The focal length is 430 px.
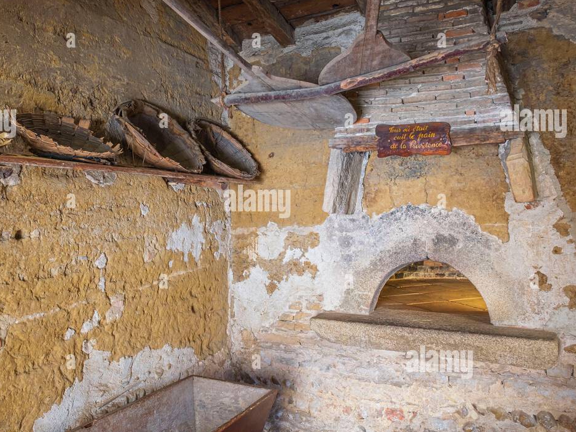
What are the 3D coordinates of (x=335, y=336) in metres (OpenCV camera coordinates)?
(0.37, 0.95, 3.40)

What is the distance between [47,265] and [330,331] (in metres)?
2.10

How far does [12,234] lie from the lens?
213 cm

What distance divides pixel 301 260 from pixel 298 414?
131 centimetres

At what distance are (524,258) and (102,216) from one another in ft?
9.31

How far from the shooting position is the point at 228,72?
4053 mm

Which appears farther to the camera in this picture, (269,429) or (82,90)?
(269,429)

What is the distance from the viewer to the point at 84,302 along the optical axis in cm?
249

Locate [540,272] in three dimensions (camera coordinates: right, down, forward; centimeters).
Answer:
(170, 38, 304)

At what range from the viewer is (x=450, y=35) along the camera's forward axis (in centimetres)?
297

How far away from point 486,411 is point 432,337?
25.2 inches

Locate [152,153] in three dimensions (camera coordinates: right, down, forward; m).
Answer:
(-0.82, -0.37, 2.55)

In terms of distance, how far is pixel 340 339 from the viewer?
3.39m

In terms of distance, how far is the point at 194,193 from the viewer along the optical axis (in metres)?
3.51

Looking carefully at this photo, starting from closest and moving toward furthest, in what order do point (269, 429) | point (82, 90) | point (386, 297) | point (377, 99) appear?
point (82, 90) → point (377, 99) → point (269, 429) → point (386, 297)

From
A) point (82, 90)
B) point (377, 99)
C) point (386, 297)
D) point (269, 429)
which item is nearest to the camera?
point (82, 90)

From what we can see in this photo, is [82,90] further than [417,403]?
No

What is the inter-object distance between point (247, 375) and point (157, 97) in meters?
2.48

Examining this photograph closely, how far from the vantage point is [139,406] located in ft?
8.33

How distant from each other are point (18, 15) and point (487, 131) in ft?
9.12

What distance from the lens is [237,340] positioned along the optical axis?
3.89 metres

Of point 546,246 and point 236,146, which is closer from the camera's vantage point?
point 546,246

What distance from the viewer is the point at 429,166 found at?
3.37 m
